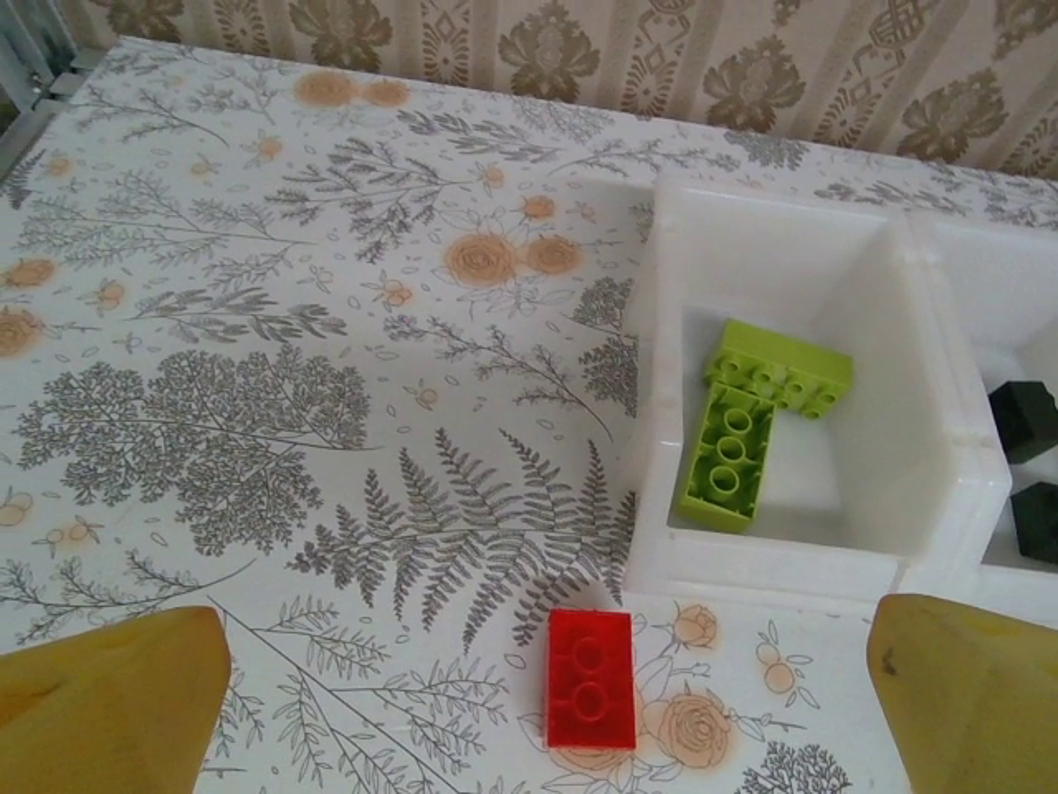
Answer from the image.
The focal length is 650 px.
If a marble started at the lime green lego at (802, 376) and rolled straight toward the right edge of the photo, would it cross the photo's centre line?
no
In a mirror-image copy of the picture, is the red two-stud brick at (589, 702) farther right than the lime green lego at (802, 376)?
yes
